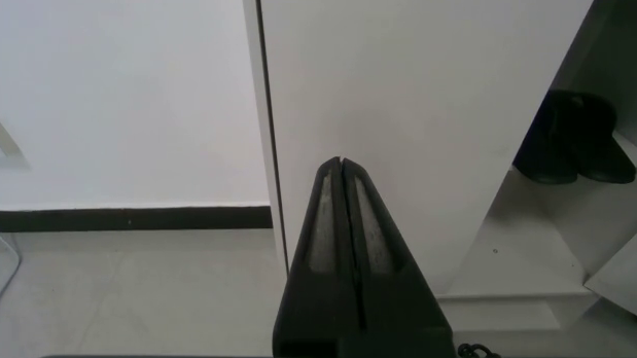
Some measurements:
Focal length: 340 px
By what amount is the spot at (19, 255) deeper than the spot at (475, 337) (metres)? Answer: Approx. 0.118 metres.
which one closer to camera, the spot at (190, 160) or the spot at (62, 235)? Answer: The spot at (190, 160).
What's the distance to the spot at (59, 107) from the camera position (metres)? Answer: Approx. 0.555 metres.
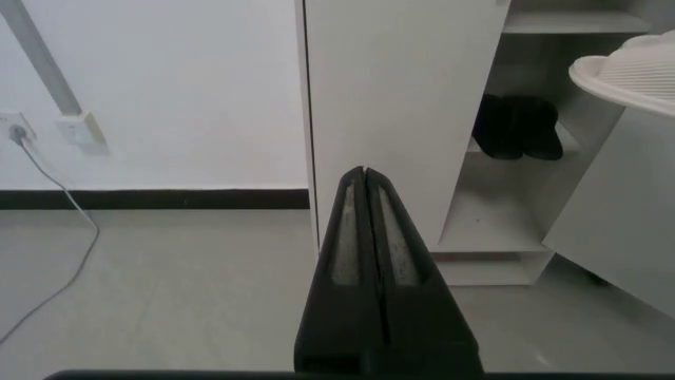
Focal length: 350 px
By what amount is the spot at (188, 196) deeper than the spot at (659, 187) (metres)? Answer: Approx. 0.400 metres.
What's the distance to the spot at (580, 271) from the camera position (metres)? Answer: Approx. 0.803 metres.
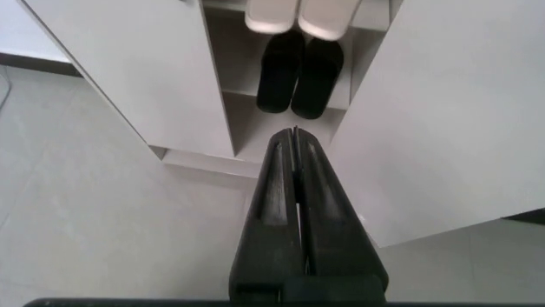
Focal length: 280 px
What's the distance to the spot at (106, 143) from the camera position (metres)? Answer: Approx. 0.940 metres.
